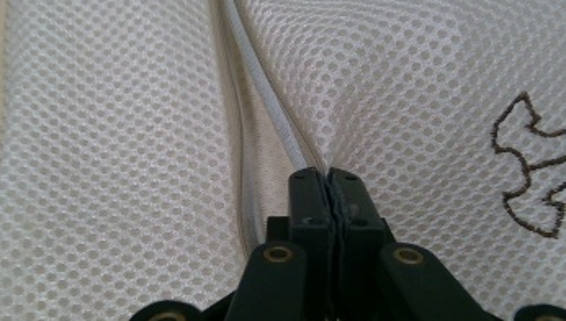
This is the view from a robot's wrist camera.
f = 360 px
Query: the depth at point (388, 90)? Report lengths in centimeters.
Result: 16.3
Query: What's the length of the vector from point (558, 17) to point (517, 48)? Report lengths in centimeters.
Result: 2.3
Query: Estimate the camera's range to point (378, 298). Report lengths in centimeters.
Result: 7.6
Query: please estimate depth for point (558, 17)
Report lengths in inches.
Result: 6.4
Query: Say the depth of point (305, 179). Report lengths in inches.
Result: 4.7
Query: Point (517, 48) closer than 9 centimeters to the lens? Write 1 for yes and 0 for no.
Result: 0
